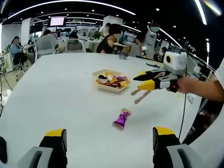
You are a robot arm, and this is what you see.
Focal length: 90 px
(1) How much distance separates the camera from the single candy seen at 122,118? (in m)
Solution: 0.271 m
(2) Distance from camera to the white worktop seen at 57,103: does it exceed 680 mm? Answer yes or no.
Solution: No
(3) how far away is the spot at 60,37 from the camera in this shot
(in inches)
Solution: 81.6 in
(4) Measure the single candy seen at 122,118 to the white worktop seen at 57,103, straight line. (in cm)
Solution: 25.0 cm
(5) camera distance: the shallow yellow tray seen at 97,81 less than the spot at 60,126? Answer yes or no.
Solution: No
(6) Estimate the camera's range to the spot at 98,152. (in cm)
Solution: 17.1 cm
